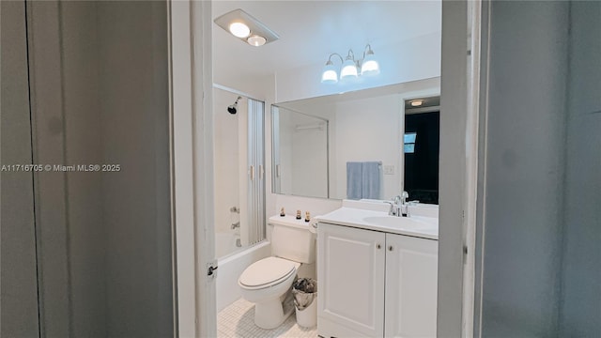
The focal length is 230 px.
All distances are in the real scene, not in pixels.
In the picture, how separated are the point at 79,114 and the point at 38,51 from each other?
0.16 m

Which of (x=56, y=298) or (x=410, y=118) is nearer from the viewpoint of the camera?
(x=56, y=298)

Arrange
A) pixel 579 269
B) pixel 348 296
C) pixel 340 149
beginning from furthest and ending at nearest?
pixel 340 149 → pixel 348 296 → pixel 579 269

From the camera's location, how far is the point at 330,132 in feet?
7.04

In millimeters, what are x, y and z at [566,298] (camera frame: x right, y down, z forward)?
(397, 193, 347)

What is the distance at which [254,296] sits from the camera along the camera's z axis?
163 cm

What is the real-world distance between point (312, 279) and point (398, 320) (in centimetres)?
87

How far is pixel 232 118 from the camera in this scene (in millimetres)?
2473

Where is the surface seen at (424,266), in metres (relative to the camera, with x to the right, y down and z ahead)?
(0.70, 0.55, 1.31)

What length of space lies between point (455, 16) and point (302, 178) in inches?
76.2

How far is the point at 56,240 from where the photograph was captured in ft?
2.05

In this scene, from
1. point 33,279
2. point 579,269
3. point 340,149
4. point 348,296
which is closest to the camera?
point 579,269

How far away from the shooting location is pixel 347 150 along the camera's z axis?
206 centimetres

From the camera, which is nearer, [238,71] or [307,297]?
[307,297]

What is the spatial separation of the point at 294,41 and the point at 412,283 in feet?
5.80

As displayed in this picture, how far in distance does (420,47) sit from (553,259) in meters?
1.71

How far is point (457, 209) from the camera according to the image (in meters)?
0.44

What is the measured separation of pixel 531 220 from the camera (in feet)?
1.20

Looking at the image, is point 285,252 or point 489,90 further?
point 285,252

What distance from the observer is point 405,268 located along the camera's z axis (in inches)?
53.7

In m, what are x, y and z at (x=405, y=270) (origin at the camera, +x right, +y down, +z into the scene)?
(0.62, 0.60, 1.37)

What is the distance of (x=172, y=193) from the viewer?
0.67m

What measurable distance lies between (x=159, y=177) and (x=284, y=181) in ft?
5.84
